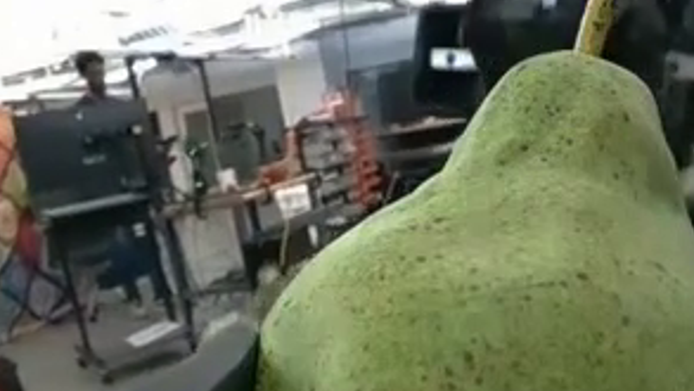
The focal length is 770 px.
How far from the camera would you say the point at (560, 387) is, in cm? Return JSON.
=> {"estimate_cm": 8.7}
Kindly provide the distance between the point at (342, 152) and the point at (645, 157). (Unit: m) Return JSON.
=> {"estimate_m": 5.050}
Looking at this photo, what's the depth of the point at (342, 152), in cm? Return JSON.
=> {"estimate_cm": 516.0}
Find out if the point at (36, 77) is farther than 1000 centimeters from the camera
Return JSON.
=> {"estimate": false}
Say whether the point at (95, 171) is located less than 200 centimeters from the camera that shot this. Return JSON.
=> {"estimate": false}
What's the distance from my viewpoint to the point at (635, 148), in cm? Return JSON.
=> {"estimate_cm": 11.7}
